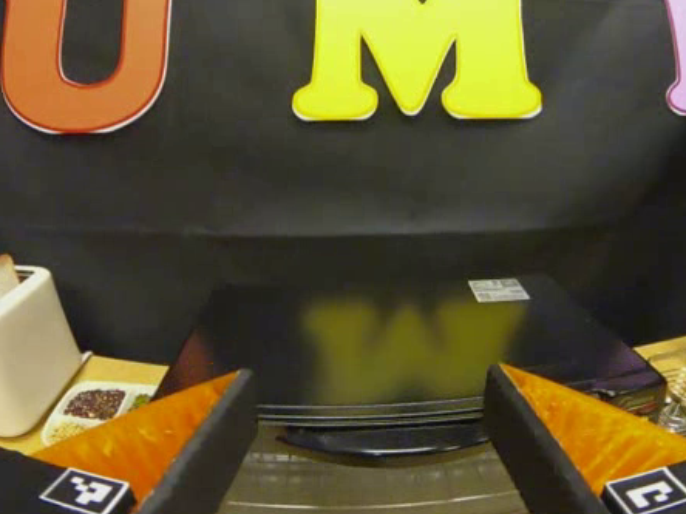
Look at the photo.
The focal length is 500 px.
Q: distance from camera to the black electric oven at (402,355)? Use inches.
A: Close to 12.8 inches.
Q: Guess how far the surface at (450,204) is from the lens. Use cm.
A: Its depth is about 62.5 centimeters.
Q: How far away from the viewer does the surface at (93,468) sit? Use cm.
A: Roughly 9.2 centimeters.
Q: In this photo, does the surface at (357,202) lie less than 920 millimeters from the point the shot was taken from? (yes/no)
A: yes
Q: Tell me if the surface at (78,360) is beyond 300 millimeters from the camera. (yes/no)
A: yes
